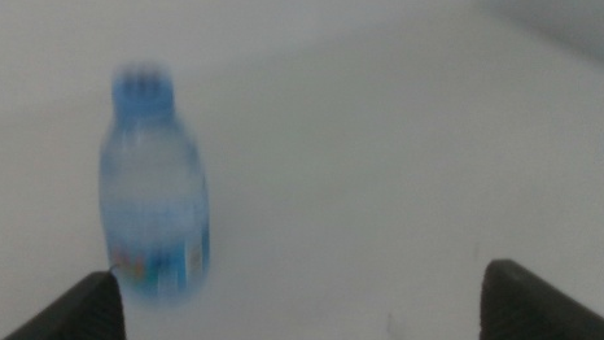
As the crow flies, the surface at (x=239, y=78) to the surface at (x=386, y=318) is thirty-five centimetres.
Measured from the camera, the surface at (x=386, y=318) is forty-one centimetres away.
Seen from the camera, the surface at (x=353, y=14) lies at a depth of seventy-four centimetres.
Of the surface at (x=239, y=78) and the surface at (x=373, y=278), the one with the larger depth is the surface at (x=239, y=78).
